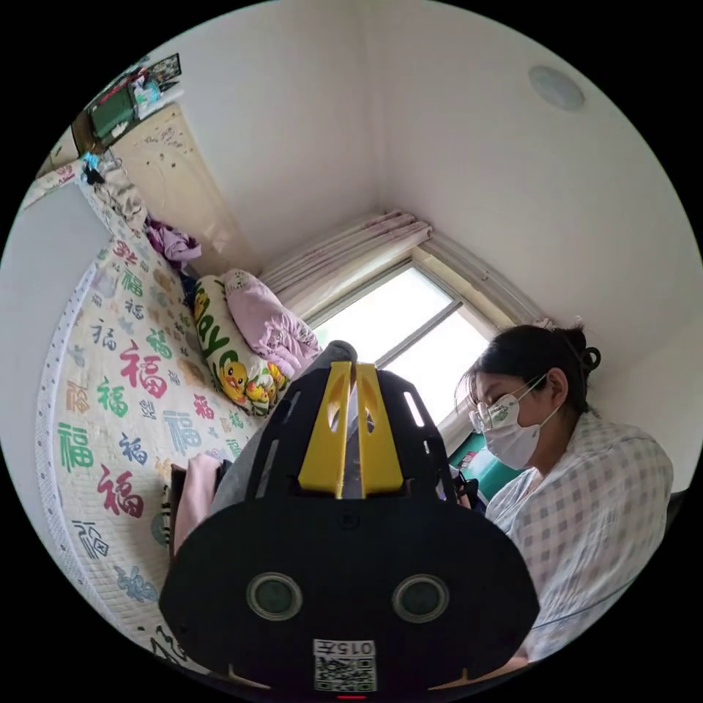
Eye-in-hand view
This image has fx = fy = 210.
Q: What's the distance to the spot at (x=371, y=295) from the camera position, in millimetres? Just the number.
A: 2178
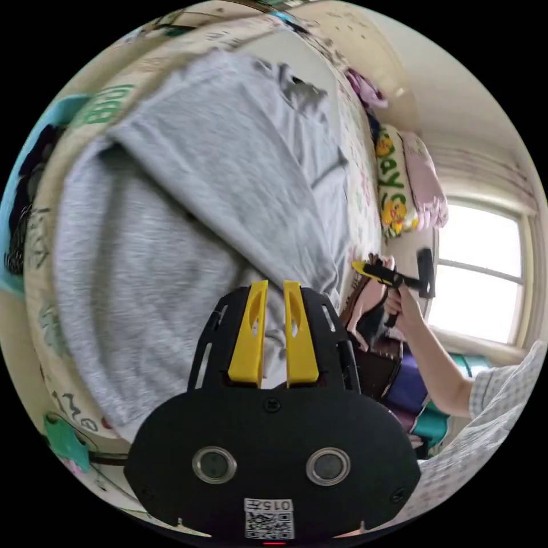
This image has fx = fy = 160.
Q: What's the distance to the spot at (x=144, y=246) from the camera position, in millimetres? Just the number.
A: 128
